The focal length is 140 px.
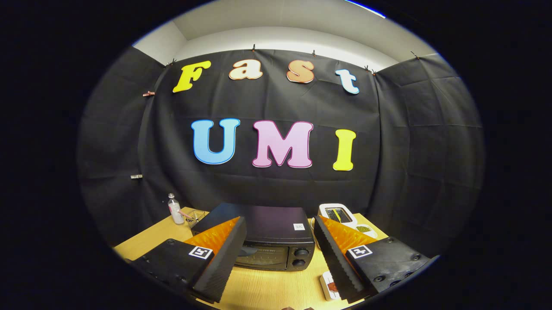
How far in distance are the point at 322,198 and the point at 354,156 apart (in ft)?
1.316

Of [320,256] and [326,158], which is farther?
[326,158]

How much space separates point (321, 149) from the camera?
86.1 centimetres

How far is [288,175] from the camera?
0.842 m

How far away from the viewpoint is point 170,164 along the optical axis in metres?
0.746

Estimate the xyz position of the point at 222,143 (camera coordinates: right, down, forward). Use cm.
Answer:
(-35.0, -11.8, 79.6)

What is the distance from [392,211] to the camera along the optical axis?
0.731 m

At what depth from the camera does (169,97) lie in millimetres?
722

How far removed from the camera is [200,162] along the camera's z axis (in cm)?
78.5

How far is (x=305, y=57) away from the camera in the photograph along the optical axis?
0.831 m

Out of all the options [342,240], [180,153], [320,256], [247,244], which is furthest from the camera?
[180,153]

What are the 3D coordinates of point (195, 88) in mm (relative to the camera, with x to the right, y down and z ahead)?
(-616, -602, 749)

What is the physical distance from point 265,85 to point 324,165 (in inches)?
28.22

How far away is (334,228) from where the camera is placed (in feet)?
0.347

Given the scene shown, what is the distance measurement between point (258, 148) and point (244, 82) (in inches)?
20.85

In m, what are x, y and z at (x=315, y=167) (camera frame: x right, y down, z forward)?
(0.220, 0.047, 0.859)

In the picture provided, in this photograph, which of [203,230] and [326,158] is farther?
[326,158]

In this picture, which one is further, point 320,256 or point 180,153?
point 180,153

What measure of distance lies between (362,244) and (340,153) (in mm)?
879

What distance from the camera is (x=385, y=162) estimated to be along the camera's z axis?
0.859m

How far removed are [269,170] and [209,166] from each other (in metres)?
0.370

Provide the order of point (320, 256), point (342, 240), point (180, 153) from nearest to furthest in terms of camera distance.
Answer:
point (342, 240)
point (320, 256)
point (180, 153)

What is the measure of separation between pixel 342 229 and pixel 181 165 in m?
0.957
